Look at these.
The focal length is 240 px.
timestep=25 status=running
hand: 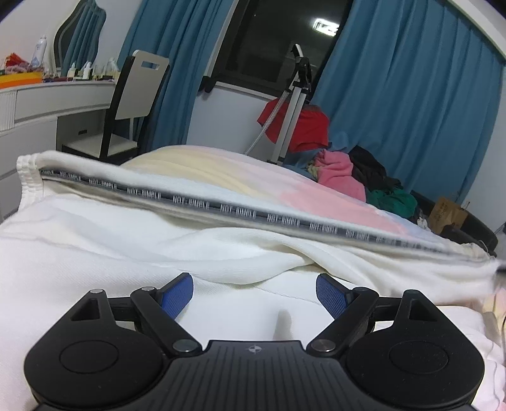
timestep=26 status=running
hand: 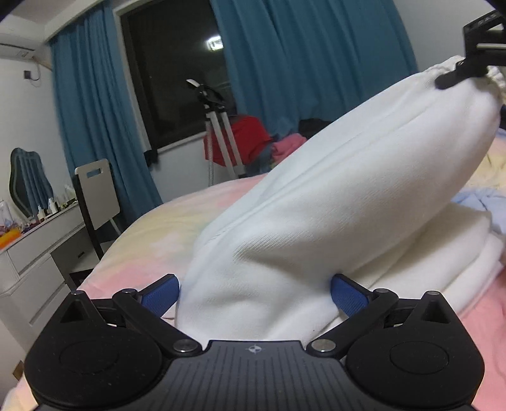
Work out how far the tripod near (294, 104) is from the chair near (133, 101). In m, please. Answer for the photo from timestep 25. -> Roughly 0.83 meters.
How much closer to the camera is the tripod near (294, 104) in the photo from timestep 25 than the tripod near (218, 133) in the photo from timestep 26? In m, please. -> 0.16 meters.
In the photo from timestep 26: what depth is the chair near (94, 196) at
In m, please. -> Roughly 1.14 meters.
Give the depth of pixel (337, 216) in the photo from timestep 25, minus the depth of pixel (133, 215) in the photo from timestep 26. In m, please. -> -1.33 meters.
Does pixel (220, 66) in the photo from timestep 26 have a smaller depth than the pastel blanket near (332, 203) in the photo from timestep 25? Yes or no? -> No.
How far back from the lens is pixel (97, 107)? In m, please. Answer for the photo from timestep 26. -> Roughly 1.51 meters.
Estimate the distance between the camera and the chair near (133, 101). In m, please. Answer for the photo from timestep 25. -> Roughly 1.00 meters.
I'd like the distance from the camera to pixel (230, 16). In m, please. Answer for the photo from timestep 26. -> Roughly 1.33 meters.
